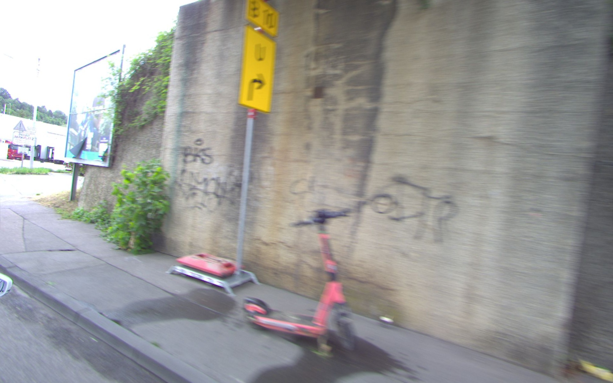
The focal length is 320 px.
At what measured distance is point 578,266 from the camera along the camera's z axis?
10.5 feet

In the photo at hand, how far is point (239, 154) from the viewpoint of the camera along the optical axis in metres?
4.61

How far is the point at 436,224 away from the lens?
3.32m

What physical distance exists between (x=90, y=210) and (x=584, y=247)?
9.44 m

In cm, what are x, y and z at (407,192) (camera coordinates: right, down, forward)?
(109, -8, 345)

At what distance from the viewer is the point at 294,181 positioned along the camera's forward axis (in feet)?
13.7

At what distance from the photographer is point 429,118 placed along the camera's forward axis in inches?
134

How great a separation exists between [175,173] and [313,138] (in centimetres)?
264

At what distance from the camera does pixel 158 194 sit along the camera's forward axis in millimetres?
5394

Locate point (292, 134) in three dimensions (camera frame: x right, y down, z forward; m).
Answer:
(-0.21, -0.84, 4.21)

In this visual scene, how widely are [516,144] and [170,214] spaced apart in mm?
4959

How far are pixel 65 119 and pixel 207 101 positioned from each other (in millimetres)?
7440

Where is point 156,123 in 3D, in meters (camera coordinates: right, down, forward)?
(-3.27, -1.60, 6.82)

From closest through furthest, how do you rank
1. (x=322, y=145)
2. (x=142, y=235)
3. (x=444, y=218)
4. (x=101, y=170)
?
(x=444, y=218)
(x=322, y=145)
(x=142, y=235)
(x=101, y=170)

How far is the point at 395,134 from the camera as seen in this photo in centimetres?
355

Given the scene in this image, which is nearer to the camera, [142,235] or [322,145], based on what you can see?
[322,145]

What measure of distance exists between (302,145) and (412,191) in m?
1.51

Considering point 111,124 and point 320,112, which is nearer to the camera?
point 320,112

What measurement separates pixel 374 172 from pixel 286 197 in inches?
48.6

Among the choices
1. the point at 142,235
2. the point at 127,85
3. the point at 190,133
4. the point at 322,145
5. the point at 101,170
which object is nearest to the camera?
the point at 322,145

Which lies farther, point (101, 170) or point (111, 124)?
point (101, 170)

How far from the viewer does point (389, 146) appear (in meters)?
3.58

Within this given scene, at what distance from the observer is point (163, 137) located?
548cm
